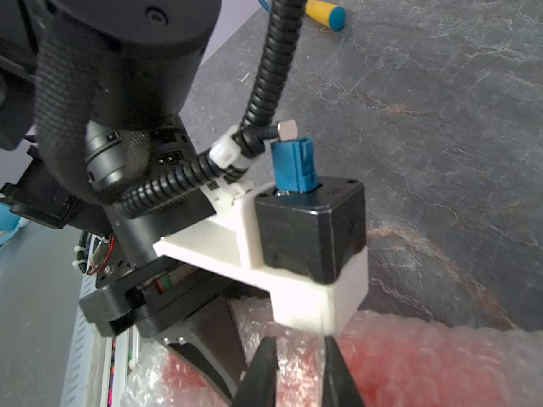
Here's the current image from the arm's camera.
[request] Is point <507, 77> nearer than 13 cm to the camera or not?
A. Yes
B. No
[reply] B
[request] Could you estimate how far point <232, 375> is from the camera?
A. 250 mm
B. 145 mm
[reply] B
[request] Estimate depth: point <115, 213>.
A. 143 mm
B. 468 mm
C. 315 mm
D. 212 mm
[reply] A
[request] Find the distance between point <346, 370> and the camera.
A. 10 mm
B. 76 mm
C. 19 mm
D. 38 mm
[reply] B
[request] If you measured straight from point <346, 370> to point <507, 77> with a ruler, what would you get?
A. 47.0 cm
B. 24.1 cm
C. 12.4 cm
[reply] B
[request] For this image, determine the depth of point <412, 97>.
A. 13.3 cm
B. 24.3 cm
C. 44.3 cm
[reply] B
